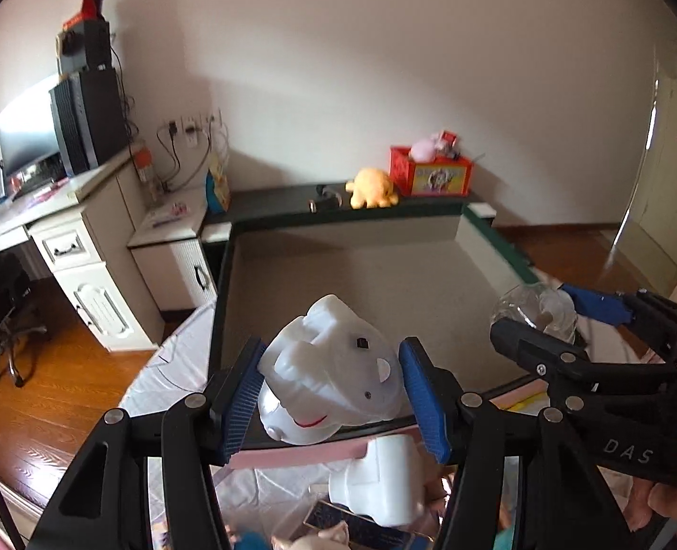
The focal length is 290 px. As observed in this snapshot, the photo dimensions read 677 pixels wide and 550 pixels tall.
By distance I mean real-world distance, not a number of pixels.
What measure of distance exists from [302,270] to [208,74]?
3.515 feet

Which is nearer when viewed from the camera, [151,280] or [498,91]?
[151,280]

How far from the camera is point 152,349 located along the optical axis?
1.023m

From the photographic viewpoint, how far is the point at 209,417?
0.070 metres

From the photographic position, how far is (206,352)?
23.4 centimetres

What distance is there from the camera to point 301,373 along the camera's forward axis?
0.089 meters

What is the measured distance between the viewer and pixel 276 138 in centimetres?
110.9

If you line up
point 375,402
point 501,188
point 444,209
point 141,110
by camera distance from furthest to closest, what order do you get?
point 501,188
point 141,110
point 444,209
point 375,402

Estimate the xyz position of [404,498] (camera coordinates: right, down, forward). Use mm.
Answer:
(35, 117, 117)

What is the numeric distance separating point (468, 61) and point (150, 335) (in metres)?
1.850

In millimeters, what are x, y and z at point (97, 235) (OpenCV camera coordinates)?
(-752, -118, 679)

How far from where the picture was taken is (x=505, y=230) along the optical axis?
1.664 m

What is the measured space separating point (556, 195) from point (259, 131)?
6.290 feet

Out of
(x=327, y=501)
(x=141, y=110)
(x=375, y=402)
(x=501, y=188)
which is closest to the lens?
(x=375, y=402)

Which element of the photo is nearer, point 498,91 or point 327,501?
point 327,501

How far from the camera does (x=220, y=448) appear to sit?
0.061 m

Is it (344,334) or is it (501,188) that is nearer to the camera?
(344,334)

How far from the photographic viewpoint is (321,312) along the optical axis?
0.349 ft

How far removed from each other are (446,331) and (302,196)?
39.48 inches

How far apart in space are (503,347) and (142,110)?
1.376m

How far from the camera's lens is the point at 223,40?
795 mm

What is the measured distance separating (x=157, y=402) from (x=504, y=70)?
67.78 inches

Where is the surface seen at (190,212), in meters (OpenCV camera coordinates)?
(-0.548, -0.232, 0.970)
